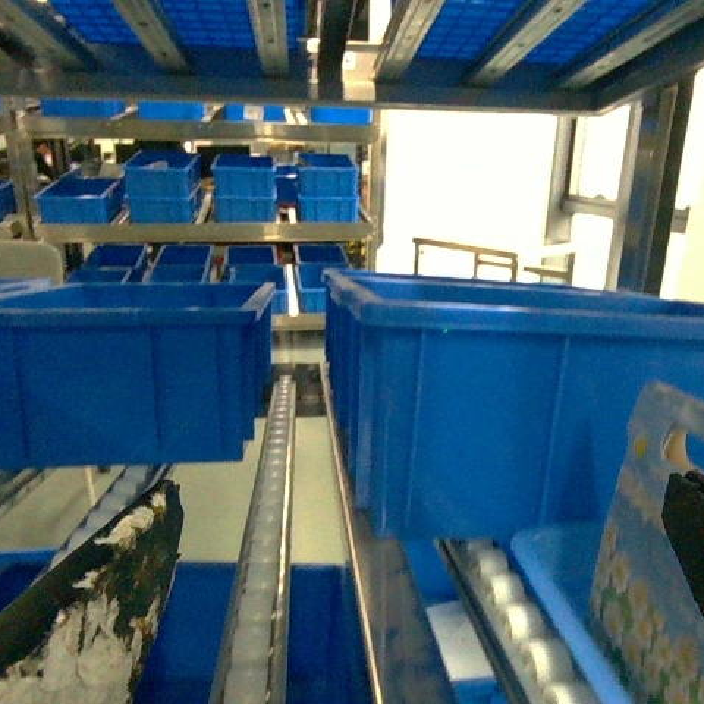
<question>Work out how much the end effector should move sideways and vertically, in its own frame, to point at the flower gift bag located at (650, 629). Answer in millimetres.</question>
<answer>125 millimetres right and 191 millimetres down</answer>
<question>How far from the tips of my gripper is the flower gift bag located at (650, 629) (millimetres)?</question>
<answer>About 253 millimetres</answer>
